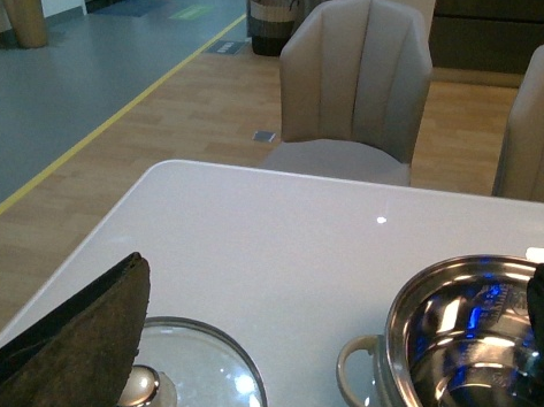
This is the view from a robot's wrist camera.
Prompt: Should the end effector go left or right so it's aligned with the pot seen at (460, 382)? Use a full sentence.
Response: To grasp the pot seen at (460, 382), the jaws have to slide right.

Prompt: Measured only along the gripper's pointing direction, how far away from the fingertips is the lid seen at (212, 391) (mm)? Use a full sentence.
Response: Only counting the approach direction, the lid seen at (212, 391) is forward of the fingertip plane by 211 millimeters.

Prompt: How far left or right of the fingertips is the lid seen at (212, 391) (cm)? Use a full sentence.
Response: To line the gripper up with the lid seen at (212, 391), it needs to move 9.1 centimeters left.

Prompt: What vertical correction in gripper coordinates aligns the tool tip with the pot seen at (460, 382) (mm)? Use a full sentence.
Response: The TCP, moving up or down in the end effector's frame to center on the pot seen at (460, 382), needs to go 302 millimeters down.

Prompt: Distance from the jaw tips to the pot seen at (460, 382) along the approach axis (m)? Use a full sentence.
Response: Along the tool axis, the pot seen at (460, 382) sits beyond the tool tip by 0.191 meters.

